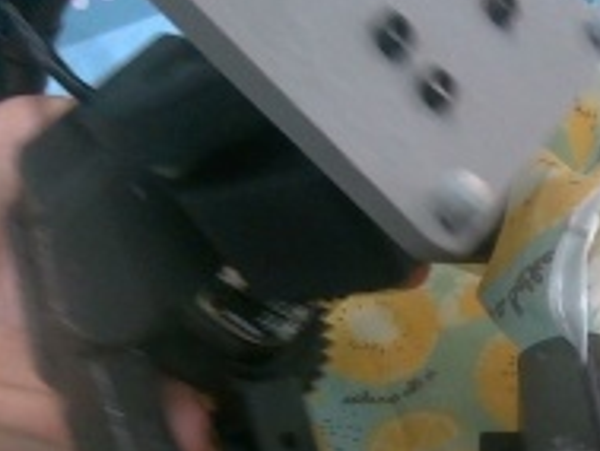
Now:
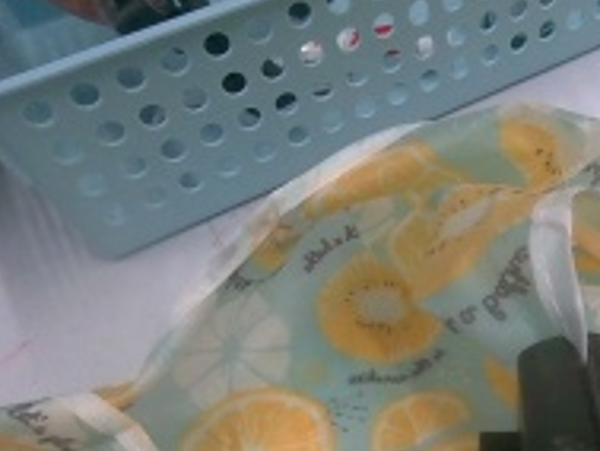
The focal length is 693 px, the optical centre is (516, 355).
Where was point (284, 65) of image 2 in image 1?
moved
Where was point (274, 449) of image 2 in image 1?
out of view
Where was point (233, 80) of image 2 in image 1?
moved
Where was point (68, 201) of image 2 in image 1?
hidden
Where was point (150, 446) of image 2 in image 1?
out of view
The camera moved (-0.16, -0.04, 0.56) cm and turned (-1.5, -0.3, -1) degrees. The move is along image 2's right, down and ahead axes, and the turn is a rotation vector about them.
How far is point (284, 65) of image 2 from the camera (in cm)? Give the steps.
Same point in image 1: it moved, so can't triangulate
Estimated depth ≈ 24.8 cm
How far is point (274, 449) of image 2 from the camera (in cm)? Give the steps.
Same point in image 1: out of view, so can't triangulate
Estimated depth ≈ 22.0 cm
